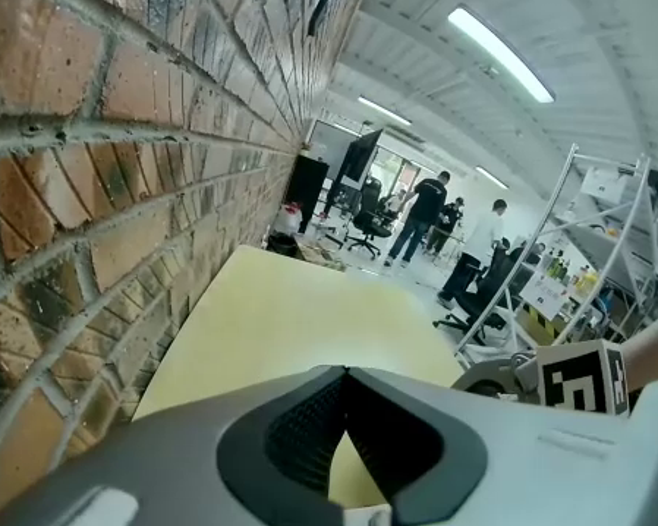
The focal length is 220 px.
**Question:** How much distance separates the camera from the spot at (150,356)? Use cm.
**Answer:** 23

**Question:** I want the depth gap: how far behind the spot at (393,356) is the spot at (389,106)? Use cm.
**Answer:** 332

**Question:** I'm wondering how far the spot at (364,68) is from the spot at (389,106). Use cm.
**Answer:** 109

**Question:** Is the spot at (434,126) out past 800 cm from the camera? Answer yes or no.
**Answer:** no

**Question:** Is the spot at (356,239) less than 800 cm away from where the picture was taken? Answer yes or no.
**Answer:** yes

**Question:** From the spot at (356,239), how far is the spot at (150,356)? Use cm.
**Answer:** 343

**Question:** Camera-to-spot at (364,68) range? Use cm.
**Answer:** 288

**Question:** Can you measure the spot at (393,356) to the spot at (364,216)? Use cm.
**Answer:** 303

